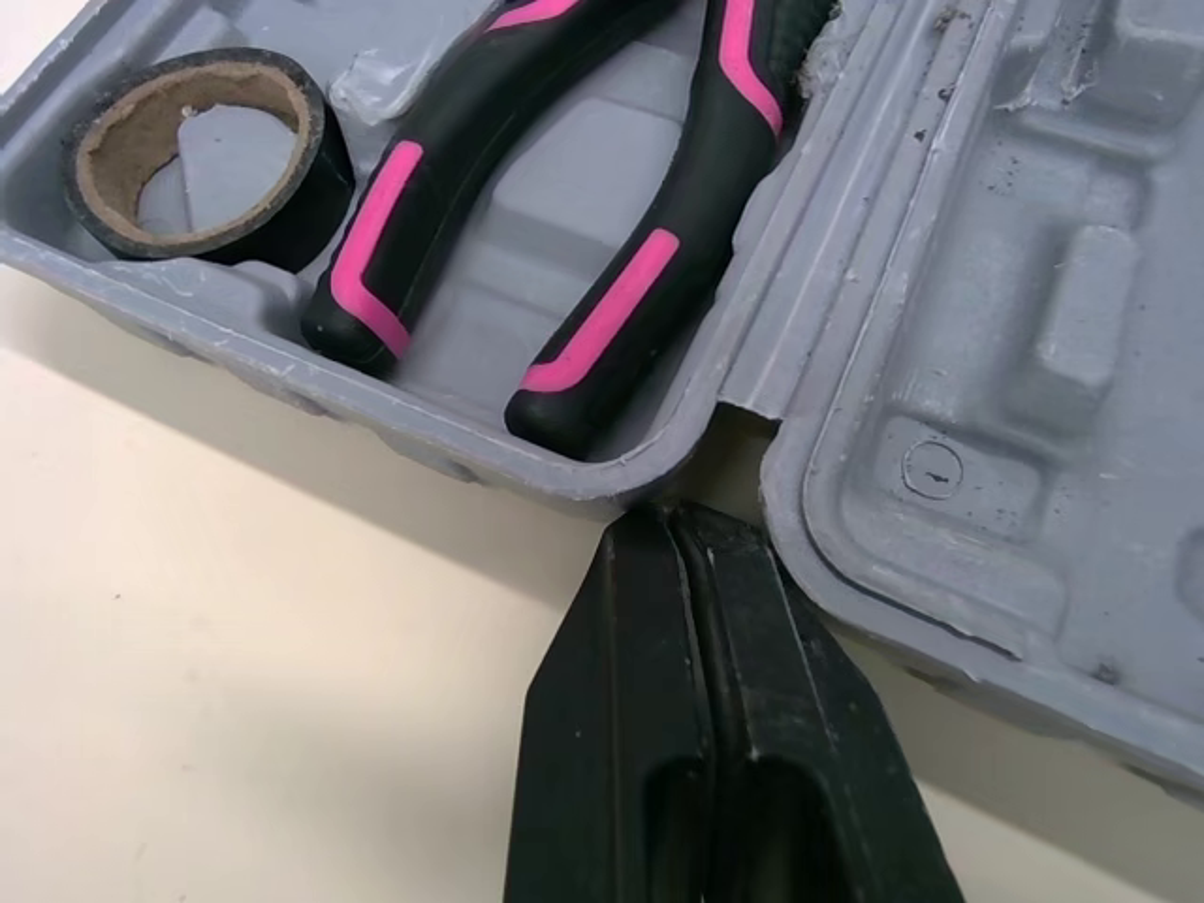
The estimated width of the black tape roll at pixel column 198, row 149 is 1.7 in.
The segment joining the pink-handled pliers at pixel column 633, row 286 and the black tape roll at pixel column 198, row 149 has a length of 3.2 in.
The camera sees the black tape roll at pixel column 198, row 149 at a depth of 4.7 in.
